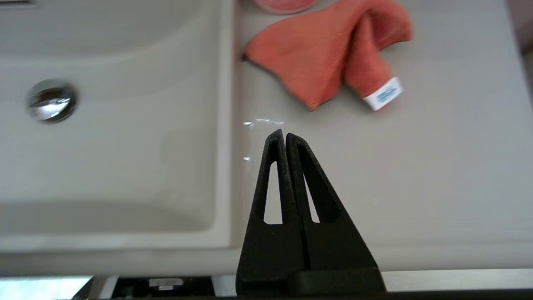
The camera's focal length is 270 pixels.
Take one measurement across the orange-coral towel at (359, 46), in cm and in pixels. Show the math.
Real span ≈ 16.5 cm
Opposite edges: (275, 76), (412, 28)
Span in pixels = √((412 − 275)² + (76 − 28)²) = 145 px
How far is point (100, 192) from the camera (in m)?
0.37
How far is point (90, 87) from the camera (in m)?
0.42
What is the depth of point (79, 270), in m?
0.31
